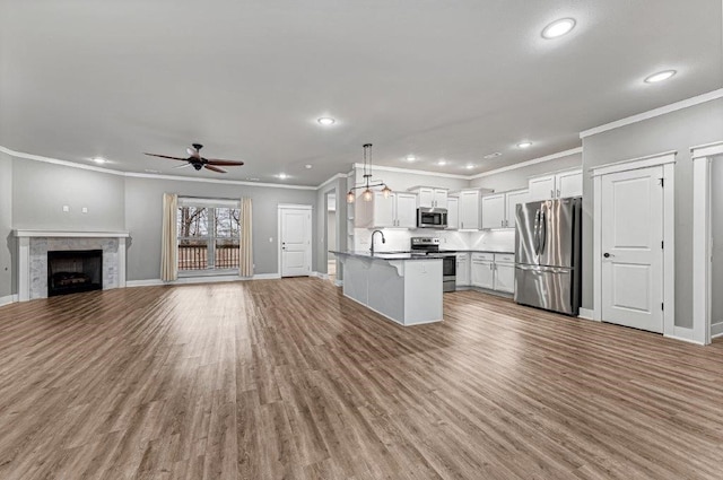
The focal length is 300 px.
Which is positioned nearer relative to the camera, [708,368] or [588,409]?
[588,409]

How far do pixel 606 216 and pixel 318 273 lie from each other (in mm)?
7313

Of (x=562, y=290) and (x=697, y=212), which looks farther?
(x=562, y=290)

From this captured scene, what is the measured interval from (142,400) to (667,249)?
5.71 meters

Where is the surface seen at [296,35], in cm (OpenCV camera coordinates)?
(-52, -162, 236)

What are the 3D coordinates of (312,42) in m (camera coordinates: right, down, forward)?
(-0.40, -1.62, 2.45)

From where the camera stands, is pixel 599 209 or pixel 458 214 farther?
pixel 458 214

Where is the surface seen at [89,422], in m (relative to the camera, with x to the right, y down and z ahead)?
(-1.79, 1.21, 1.97)

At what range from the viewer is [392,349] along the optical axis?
3.27m

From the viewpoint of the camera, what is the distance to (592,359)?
2971mm

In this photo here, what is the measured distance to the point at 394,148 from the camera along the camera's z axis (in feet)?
17.8

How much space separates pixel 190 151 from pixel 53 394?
341 cm

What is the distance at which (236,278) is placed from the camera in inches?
341

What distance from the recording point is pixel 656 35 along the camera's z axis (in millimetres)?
2385

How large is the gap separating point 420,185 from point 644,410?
562 cm

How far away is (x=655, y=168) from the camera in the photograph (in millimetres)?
3760

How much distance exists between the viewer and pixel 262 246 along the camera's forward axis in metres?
8.98

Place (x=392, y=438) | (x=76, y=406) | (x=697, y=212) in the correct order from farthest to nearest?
(x=697, y=212) > (x=76, y=406) > (x=392, y=438)

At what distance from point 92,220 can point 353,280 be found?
248 inches

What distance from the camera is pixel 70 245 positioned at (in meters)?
6.41

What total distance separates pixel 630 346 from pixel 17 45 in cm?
660

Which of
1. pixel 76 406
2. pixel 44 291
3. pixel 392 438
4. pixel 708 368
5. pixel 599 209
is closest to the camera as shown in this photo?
pixel 392 438

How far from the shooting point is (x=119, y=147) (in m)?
5.37
